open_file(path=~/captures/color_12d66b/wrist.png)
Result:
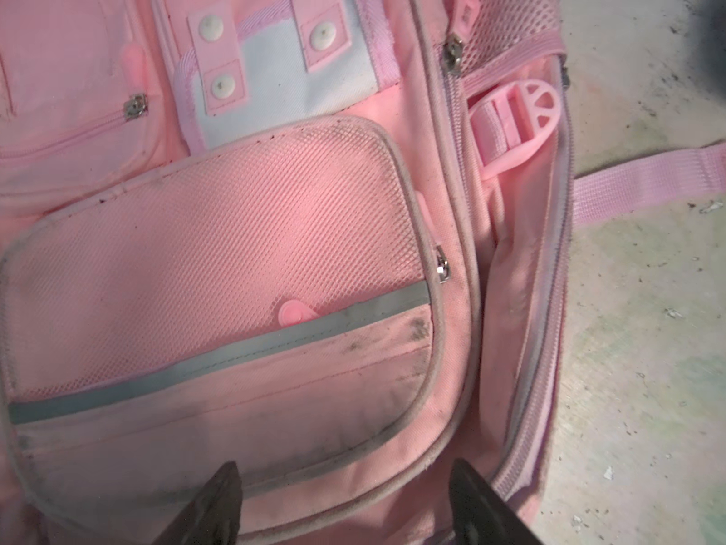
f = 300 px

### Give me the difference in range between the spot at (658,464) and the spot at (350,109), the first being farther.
1.2 in.

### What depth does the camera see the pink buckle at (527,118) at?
5.3 in.

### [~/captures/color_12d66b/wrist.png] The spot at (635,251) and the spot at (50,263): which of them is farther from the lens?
The spot at (635,251).

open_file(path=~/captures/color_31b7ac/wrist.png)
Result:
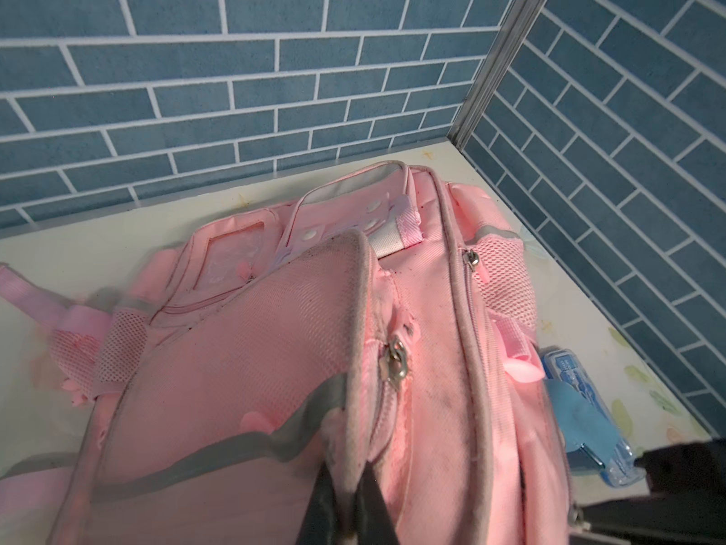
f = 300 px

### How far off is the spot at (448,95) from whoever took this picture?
24.7 in.

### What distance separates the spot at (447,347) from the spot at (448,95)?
24.2 in.

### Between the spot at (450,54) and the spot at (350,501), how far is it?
25.3 in.

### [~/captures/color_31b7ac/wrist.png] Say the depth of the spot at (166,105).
14.6 in.

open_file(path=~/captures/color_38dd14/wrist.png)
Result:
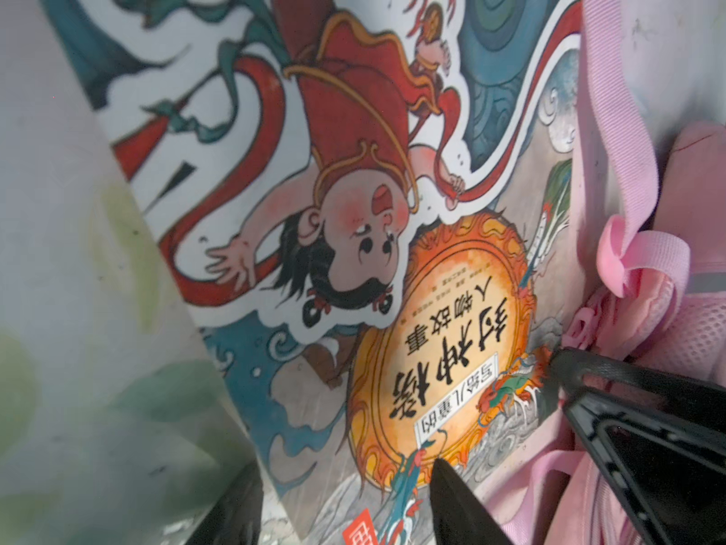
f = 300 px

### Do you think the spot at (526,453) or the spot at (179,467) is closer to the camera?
The spot at (179,467).

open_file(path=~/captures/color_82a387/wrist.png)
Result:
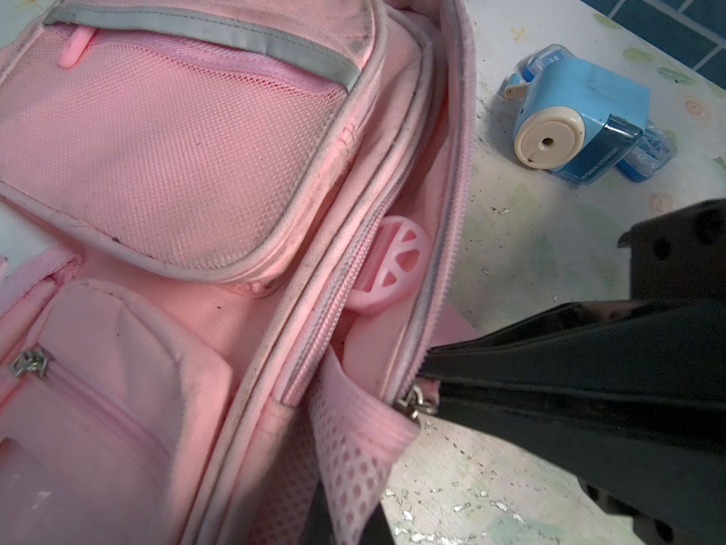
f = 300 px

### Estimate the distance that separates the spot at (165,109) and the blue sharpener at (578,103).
11.5 in.

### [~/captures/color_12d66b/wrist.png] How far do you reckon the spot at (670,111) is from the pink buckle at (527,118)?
5.1 in.

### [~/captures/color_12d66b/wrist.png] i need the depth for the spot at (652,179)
7.6 in.

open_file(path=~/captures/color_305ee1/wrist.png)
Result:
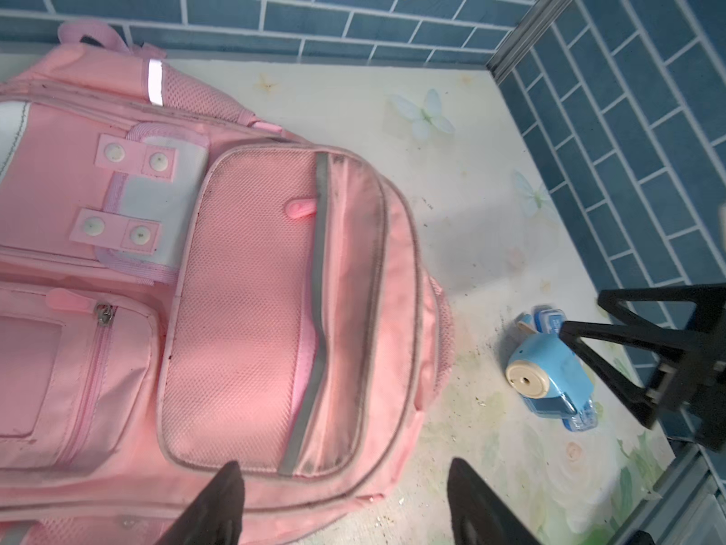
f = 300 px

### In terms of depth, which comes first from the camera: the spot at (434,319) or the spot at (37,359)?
The spot at (37,359).

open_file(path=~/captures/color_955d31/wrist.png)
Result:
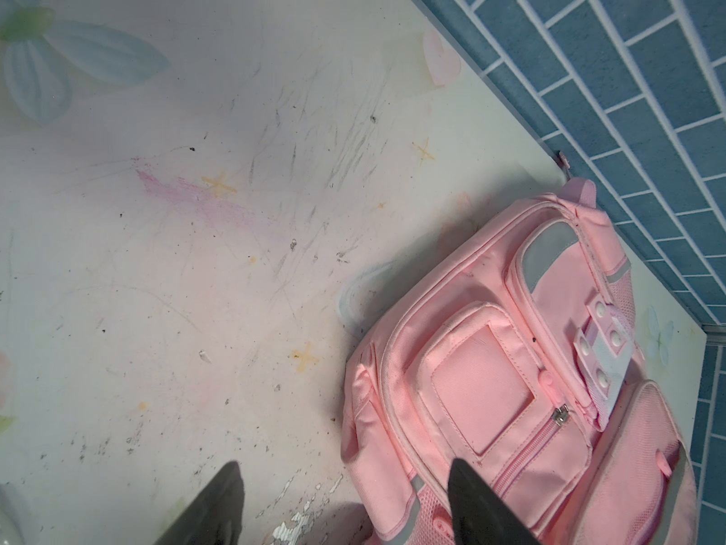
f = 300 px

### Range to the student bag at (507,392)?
10.1 in.

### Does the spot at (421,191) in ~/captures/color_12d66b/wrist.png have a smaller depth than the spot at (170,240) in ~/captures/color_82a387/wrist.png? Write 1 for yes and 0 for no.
0

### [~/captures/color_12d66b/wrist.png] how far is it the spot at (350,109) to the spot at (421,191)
1.9 in.

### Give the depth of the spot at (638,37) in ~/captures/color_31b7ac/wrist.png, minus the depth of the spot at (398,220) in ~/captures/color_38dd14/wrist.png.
14.6 in.

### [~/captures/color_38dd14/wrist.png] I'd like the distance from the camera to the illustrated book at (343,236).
3.6 in.

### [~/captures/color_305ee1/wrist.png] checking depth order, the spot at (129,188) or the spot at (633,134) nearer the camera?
The spot at (129,188).

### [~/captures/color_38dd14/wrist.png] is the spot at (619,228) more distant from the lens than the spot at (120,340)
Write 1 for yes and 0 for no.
1

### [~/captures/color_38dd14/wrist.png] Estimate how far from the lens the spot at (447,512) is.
2.9 in.

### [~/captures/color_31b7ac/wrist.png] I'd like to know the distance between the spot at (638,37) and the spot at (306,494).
25.8 in.

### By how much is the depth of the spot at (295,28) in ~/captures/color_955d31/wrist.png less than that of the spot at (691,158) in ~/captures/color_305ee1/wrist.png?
9.1 in.

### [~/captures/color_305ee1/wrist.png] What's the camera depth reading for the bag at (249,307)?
9.7 in.

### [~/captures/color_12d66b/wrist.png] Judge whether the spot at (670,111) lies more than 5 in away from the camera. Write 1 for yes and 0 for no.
1

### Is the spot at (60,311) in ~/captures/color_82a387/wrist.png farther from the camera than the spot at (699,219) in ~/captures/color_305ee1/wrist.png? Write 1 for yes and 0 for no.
0

